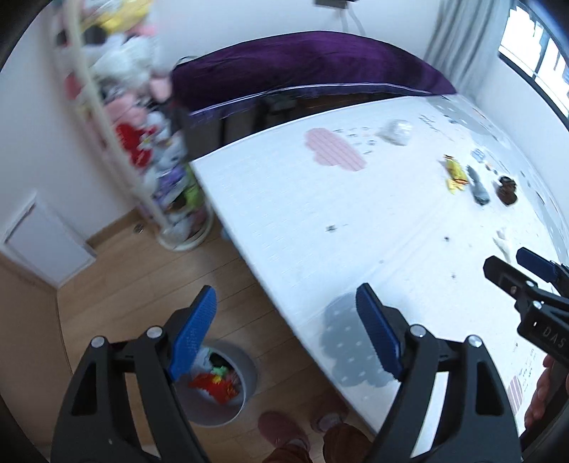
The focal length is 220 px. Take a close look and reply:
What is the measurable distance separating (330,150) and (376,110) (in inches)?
11.60

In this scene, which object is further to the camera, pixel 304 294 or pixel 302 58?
pixel 302 58

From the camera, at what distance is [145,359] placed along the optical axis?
0.180ft

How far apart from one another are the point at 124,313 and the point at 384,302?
95.4cm

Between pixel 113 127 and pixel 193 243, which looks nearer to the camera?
pixel 113 127

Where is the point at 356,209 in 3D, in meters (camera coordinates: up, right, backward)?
(0.037, 0.123, -0.366)

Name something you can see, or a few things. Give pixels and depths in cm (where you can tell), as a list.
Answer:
- grey bin (213, 415)
- yellow wrapper (455, 175): 41.8 cm

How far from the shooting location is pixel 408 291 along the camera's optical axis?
11.74 inches

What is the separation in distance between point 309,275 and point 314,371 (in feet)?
1.813

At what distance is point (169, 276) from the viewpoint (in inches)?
31.05

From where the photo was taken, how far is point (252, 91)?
46.2 centimetres

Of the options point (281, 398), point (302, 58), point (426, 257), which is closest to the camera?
point (426, 257)

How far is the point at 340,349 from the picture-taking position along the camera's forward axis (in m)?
0.256

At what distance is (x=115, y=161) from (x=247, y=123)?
0.612 meters

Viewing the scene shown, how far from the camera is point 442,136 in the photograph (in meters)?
0.532

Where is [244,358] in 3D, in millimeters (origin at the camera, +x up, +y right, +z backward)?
(-365, -119, -542)

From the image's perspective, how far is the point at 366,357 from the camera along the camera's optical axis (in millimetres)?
251

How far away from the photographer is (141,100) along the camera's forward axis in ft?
1.171
